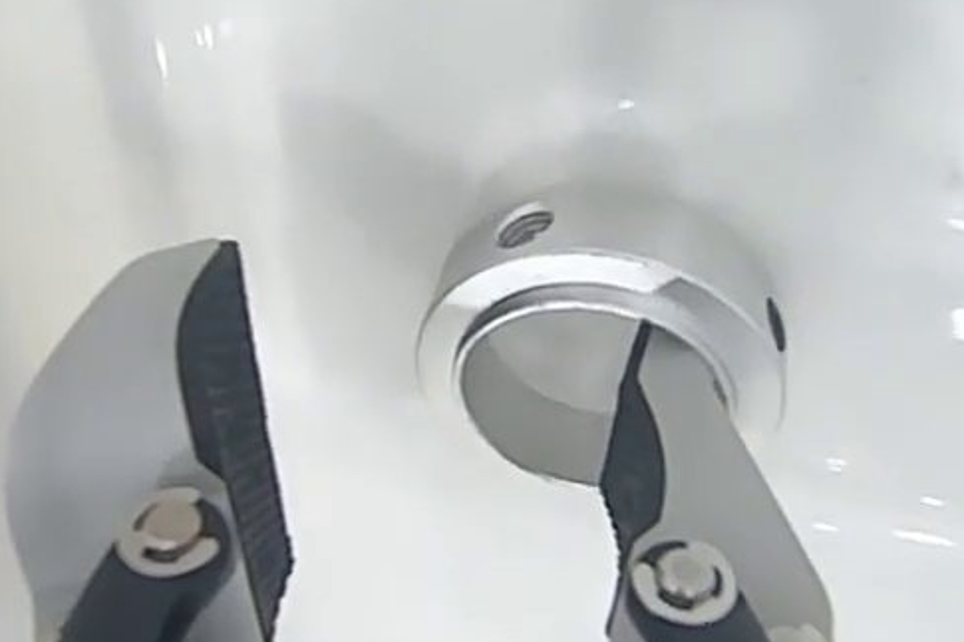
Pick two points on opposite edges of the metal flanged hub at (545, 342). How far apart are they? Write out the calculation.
Real size: about 4.7 cm
Opposite edges: (420, 376), (767, 283)
Apparent size = sqrt((767 - 420)^2 + (376 - 283)^2) = 359 px
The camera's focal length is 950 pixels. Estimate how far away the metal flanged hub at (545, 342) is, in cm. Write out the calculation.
Distance = focal length * real size / apparent size = 950 * 4.7 / 359 = 12.4 cm
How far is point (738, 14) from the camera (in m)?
0.10
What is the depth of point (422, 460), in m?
0.17
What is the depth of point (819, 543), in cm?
16.1
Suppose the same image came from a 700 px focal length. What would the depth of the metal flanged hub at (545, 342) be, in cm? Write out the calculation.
Distance = focal length * real size / apparent size = 700 * 4.7 / 359 = 9.2 cm
